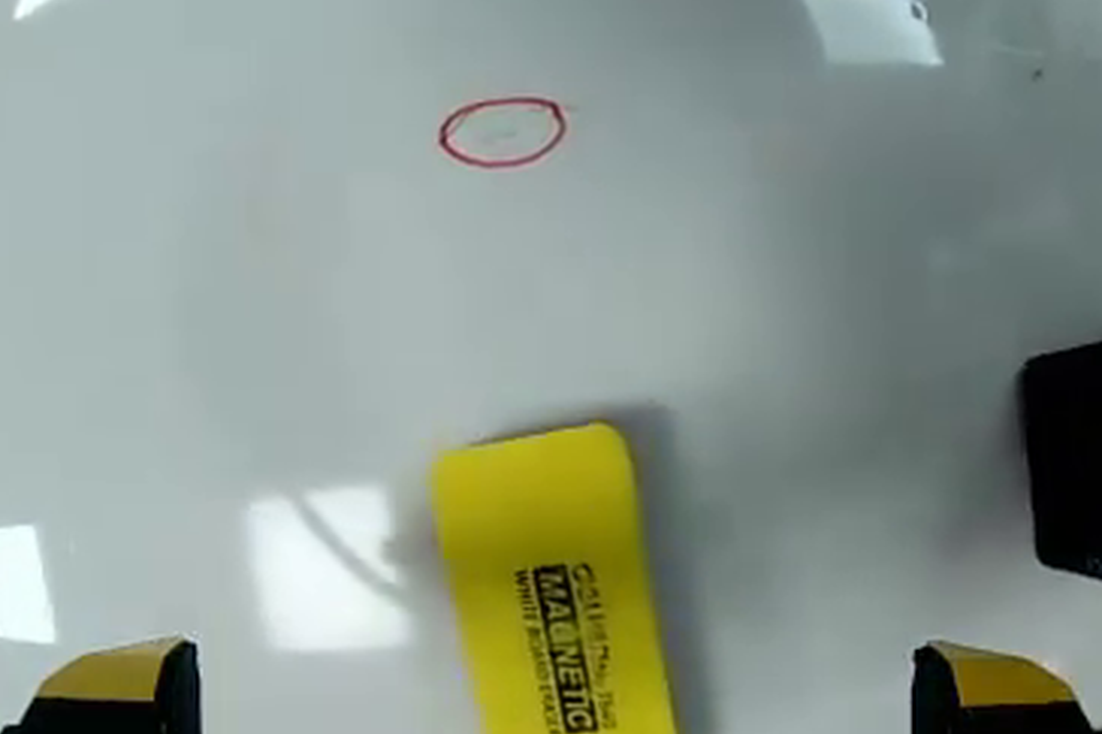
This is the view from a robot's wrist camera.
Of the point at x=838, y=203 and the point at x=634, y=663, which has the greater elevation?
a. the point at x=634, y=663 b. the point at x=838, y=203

a. the point at x=634, y=663

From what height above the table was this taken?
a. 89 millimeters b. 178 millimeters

b. 178 millimeters

